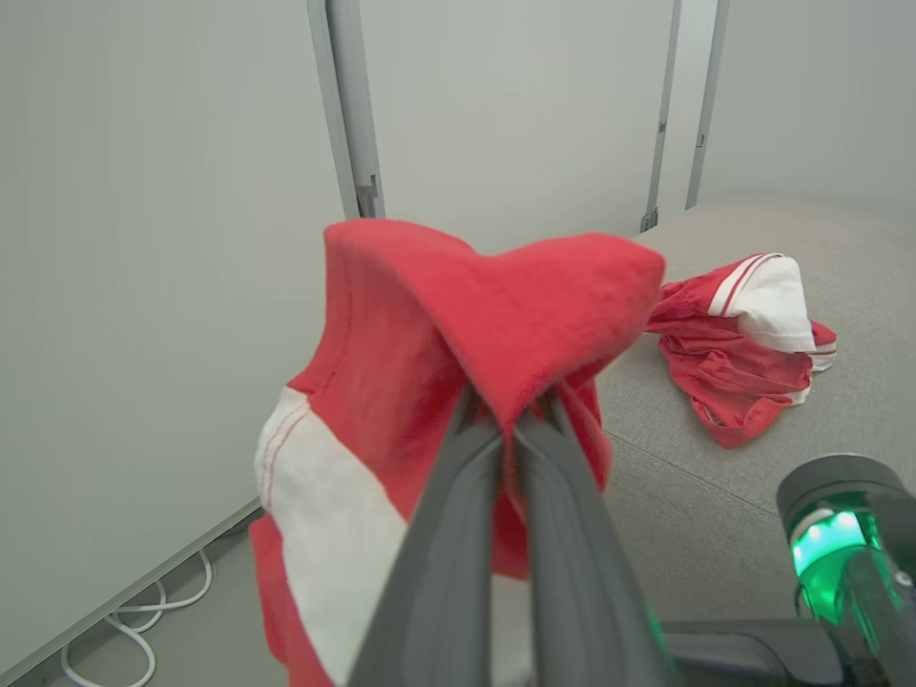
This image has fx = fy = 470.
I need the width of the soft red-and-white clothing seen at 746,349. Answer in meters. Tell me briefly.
Maybe 0.142m.
